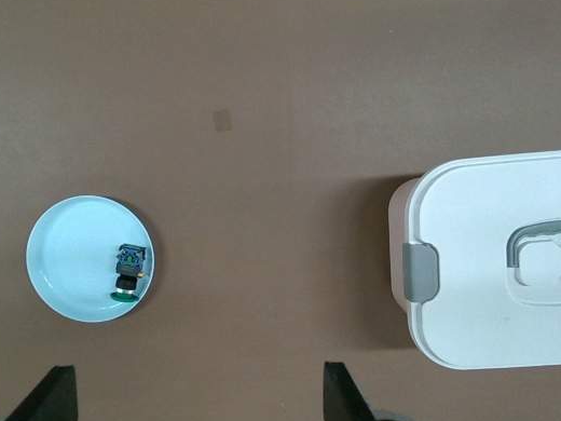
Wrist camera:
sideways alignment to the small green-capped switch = 12.7 cm to the left
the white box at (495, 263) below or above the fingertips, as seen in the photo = above
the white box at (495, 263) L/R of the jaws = right
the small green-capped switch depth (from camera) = 58.5 cm
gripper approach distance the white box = 28.8 cm
